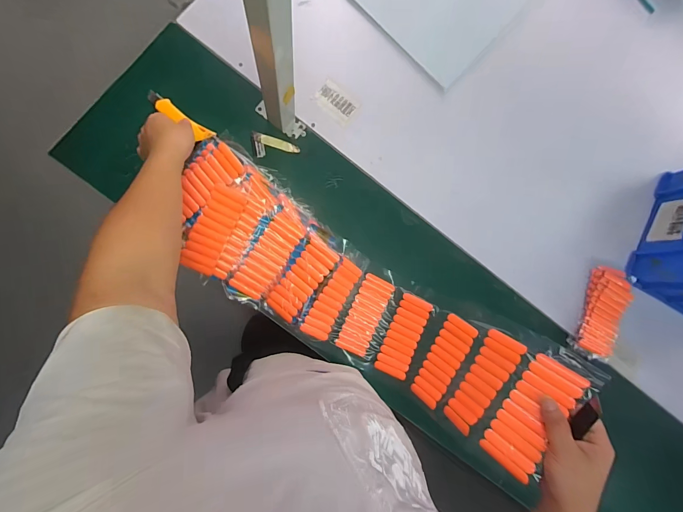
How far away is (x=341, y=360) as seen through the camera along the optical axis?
604mm

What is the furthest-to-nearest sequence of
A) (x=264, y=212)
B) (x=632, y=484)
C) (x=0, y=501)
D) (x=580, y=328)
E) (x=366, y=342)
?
(x=632, y=484), (x=580, y=328), (x=366, y=342), (x=264, y=212), (x=0, y=501)

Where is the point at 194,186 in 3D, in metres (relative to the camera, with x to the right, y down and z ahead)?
(-0.262, -0.124, 0.579)

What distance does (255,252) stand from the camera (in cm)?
58.8

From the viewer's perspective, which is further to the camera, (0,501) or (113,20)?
(113,20)

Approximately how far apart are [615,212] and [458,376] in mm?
650

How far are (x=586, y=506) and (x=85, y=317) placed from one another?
1.691 ft

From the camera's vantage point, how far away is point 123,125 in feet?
2.157

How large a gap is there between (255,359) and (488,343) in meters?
0.382

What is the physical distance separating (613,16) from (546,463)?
107.7cm

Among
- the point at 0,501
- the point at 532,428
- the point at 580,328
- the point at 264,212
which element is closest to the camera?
the point at 0,501

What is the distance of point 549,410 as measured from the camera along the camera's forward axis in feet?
1.312

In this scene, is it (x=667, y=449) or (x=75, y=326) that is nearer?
(x=75, y=326)

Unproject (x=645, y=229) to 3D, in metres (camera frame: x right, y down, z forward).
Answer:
(0.719, -0.063, 0.767)

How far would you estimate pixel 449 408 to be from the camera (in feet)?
1.651

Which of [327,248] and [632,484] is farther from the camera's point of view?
[632,484]

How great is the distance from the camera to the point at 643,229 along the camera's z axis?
769 mm

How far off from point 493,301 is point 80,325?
69.0 cm

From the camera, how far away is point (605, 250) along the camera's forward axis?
80.8cm

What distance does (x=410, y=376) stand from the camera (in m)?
0.592

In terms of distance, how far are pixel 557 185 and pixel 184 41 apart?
97.7cm

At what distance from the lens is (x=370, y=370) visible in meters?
0.627

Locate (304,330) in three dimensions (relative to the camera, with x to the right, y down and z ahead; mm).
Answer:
(-67, 134, 583)
